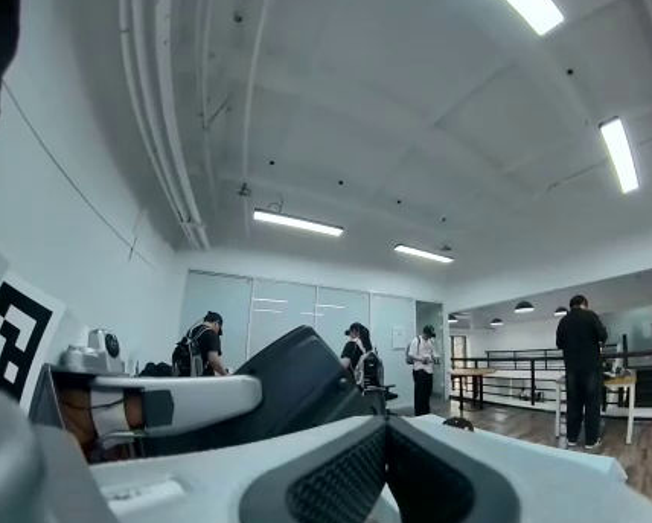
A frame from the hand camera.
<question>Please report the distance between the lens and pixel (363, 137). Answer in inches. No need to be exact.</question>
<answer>About 110 inches</answer>
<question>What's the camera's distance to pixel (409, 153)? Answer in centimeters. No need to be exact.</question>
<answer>About 285 centimeters</answer>
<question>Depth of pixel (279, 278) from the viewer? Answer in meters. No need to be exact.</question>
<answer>About 4.02 meters</answer>
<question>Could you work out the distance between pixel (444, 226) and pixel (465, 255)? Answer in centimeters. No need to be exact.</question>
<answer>About 110 centimeters</answer>
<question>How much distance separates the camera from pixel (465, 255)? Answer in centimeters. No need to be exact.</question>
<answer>About 471 centimeters</answer>
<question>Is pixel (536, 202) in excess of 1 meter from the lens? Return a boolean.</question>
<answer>True</answer>
